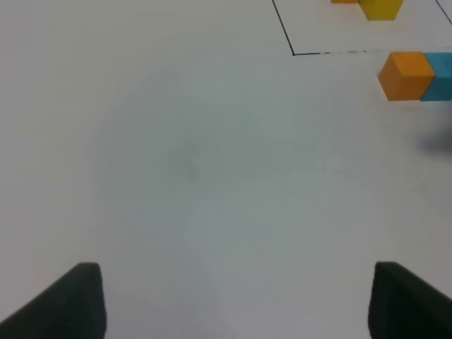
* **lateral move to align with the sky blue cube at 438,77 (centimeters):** 22.5 right
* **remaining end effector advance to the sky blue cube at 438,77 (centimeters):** 36.8
